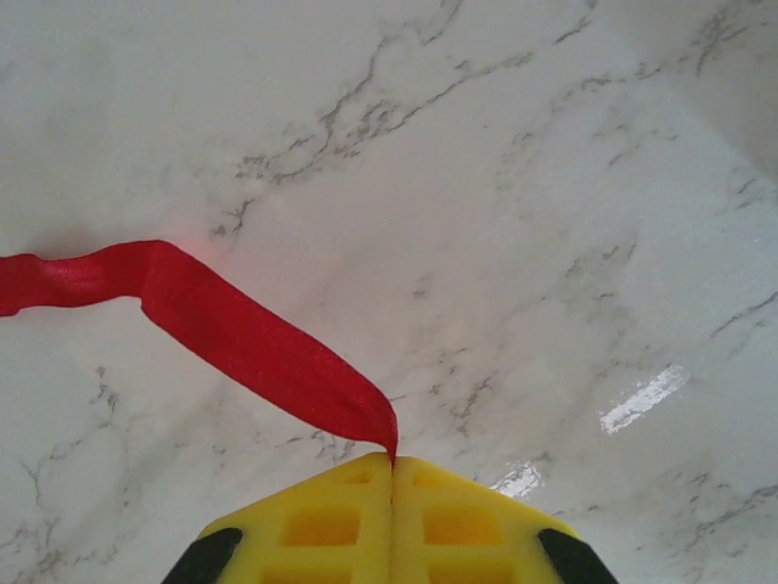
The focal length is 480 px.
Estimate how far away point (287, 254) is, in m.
0.142
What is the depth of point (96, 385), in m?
0.161
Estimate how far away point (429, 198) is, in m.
0.133
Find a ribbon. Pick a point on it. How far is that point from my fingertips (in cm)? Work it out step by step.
Where the fingertips would meet: pixel (391, 480), depth ≈ 9.3 cm
Ribbon: pixel (249, 343), depth ≈ 14.7 cm
Forward = object depth - fingertip depth = 14.7 - 9.3 = 5.4 cm
Right of the fingertips ≈ -4.3 cm
Down from the fingertips ≈ -2.1 cm
Distance = √(forward² + right² + down²) = √(5.4² + (-4.3)² + (-2.1)²) = 7.2 cm
